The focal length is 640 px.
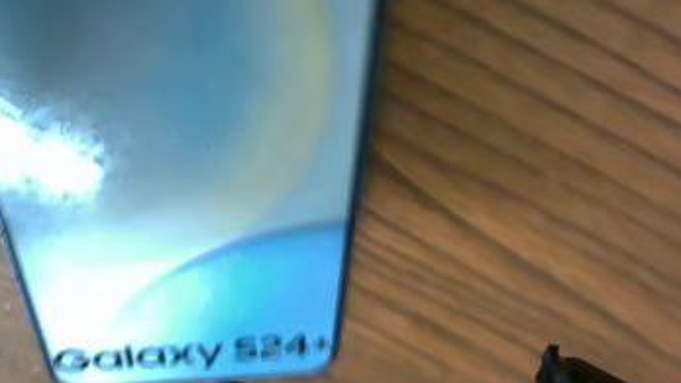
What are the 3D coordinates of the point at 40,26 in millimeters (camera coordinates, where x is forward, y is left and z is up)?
(97, 49, 27)

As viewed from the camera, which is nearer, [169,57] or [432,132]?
[169,57]

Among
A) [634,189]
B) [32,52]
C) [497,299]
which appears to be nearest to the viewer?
[32,52]

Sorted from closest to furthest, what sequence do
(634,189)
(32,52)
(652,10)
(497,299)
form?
(32,52), (652,10), (634,189), (497,299)

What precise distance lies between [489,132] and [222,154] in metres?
0.057

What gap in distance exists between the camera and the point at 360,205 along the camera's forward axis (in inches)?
5.88

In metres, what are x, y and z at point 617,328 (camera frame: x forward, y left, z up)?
(0.189, -0.073, -0.037)

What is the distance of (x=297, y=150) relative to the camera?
0.123m

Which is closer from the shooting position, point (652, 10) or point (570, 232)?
point (652, 10)

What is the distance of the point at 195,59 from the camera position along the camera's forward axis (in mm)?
106

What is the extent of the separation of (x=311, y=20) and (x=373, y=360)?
0.114 m

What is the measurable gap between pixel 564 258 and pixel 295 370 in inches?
2.86

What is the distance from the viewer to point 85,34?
0.099 metres

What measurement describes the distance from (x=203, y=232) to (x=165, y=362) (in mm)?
46

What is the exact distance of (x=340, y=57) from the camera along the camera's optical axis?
4.39 inches

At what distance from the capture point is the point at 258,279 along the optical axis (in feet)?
0.475

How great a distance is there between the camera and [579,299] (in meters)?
0.179

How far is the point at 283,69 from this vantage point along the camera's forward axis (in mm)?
111

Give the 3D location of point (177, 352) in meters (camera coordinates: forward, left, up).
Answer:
(0.158, 0.041, -0.040)

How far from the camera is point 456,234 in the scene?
15.9cm

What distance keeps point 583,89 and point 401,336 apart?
0.083m

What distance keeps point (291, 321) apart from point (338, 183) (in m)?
0.044

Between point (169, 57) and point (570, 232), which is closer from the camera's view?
point (169, 57)
